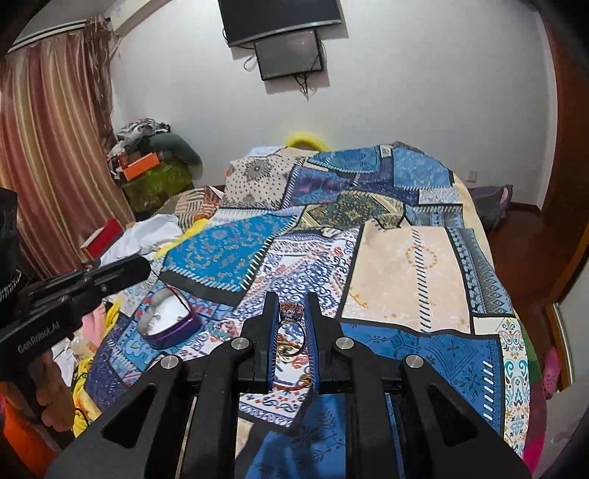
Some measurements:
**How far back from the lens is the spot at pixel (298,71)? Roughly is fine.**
107 centimetres

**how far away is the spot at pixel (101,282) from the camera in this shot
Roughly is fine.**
10 centimetres

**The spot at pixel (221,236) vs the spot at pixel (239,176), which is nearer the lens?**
The spot at pixel (221,236)

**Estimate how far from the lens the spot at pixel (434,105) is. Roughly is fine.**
101 centimetres

